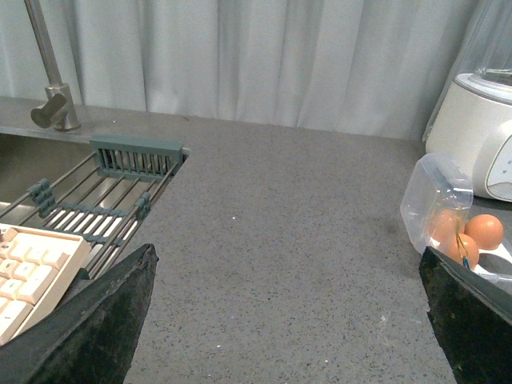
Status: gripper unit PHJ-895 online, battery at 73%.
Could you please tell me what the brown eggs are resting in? A clear plastic container
What lateral correction lines the TCP up with the keyboard at pixel (33, 263) in centimetres? 23.2 left
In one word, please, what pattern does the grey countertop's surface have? Speckled
Give the up/down error between the gripper's forward axis and the keyboard at pixel (33, 263), measured in the wrist camera view. (in centimetres) 14.8 down
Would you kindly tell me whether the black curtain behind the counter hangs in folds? The curtain does hang in folds, but it is white rather than black.
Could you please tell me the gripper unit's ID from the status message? PHJ-895
